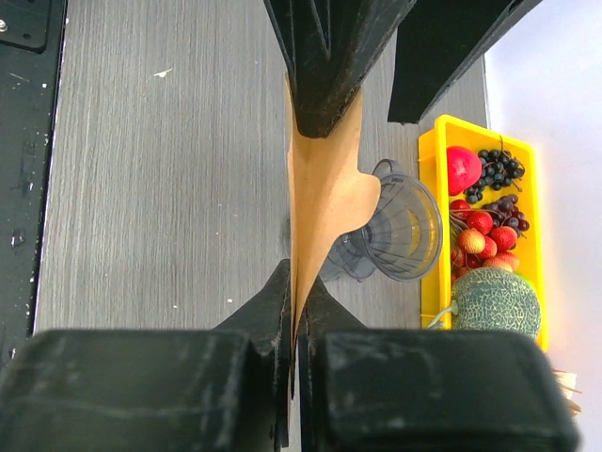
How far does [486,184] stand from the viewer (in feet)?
2.13

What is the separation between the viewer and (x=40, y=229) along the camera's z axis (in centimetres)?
35.7

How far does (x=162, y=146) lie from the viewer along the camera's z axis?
42.1cm

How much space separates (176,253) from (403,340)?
1.341 ft

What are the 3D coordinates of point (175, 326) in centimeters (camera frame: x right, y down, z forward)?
(-14.0, 11.0, 40.3)

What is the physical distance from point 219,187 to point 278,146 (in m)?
0.10

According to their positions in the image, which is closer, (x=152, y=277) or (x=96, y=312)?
(x=96, y=312)

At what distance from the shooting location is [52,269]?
35.6cm

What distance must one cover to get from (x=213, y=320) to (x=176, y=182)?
165mm

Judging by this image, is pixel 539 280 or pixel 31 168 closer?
pixel 31 168

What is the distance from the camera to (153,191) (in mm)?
410

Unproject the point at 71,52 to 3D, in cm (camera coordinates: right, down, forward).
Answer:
(-24.6, -18.5, 38.9)

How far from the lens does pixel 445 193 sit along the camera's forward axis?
543 millimetres

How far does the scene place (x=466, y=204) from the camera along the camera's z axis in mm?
607

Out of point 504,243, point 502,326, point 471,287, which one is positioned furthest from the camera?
point 504,243

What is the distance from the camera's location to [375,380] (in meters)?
0.03

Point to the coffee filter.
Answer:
(325, 198)

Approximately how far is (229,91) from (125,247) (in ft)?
0.75
